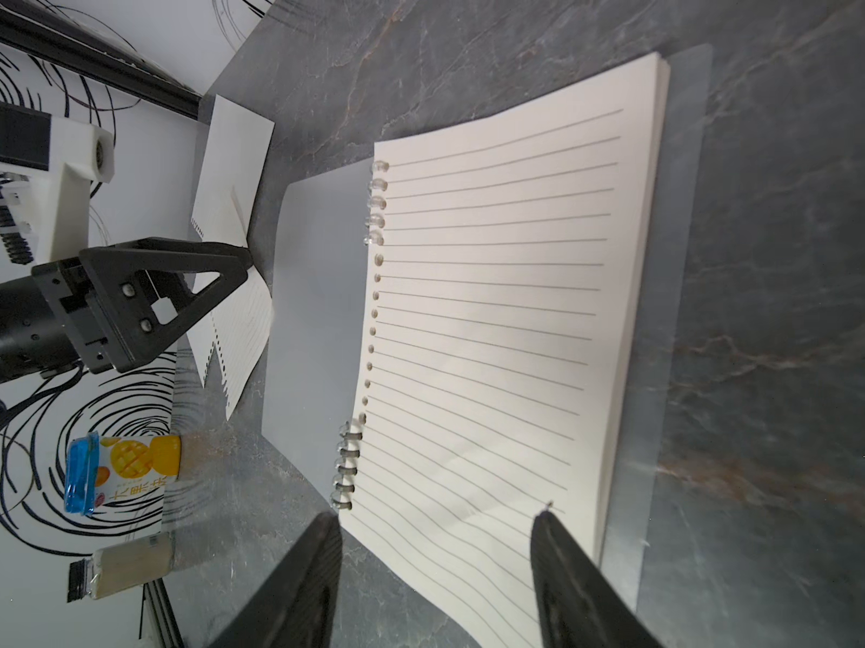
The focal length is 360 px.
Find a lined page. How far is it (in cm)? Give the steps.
Location: (505, 262)
Endpoints: (452, 616), (522, 105)
Size in the image = √((522 - 452)² + (616 - 105)²) = 516 px
Actual size ≈ 21.2 cm
Depth = focal length × actual size / size in the image = 360 × 21.2 / 516 = 14.8 cm
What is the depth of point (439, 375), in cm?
17.7
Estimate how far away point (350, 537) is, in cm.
22.3
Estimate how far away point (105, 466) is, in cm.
45.6
